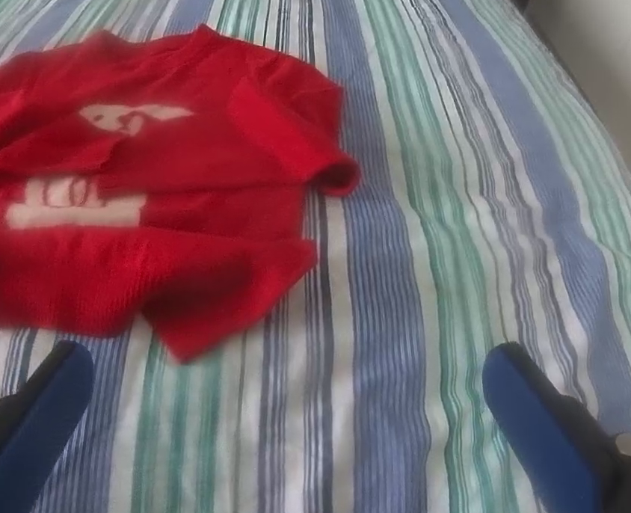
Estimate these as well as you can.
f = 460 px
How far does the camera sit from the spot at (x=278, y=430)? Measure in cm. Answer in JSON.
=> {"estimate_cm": 27.2}
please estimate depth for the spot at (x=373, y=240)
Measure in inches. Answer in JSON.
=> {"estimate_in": 14.3}
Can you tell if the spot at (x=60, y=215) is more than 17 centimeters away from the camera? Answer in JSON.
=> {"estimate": true}
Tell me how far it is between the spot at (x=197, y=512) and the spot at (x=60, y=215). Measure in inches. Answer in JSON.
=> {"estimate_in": 9.5}
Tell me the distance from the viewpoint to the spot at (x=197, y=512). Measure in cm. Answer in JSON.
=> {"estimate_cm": 23.5}
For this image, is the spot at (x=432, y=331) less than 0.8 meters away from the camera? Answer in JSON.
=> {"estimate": true}
